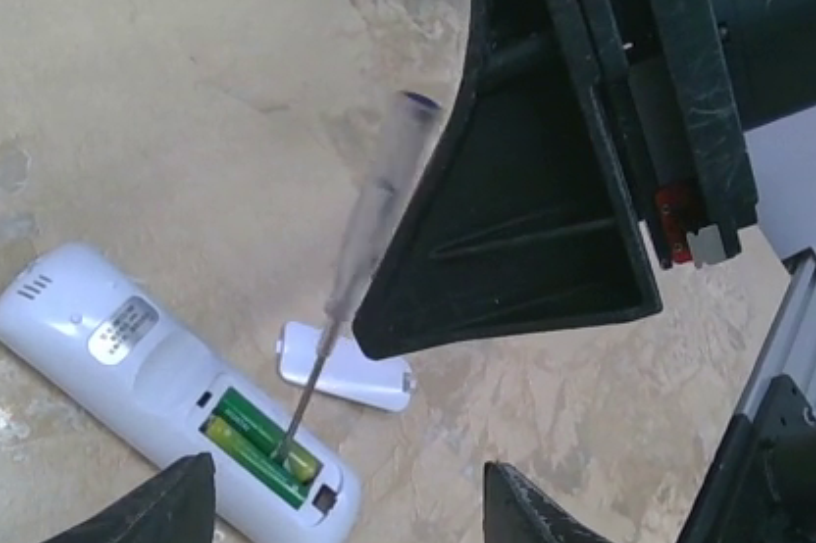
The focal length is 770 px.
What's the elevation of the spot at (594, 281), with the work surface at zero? 154 millimetres
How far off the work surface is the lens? 251 millimetres
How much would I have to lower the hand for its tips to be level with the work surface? 130 millimetres
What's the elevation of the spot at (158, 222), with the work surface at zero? 0 millimetres
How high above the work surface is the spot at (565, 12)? 189 millimetres
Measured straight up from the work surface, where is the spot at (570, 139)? 170 millimetres
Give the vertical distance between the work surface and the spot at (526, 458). 0 millimetres
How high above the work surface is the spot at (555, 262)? 150 millimetres
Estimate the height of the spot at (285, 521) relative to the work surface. 18 millimetres
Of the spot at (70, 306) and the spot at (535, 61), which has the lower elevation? The spot at (70, 306)
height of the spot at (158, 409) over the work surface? 18 millimetres
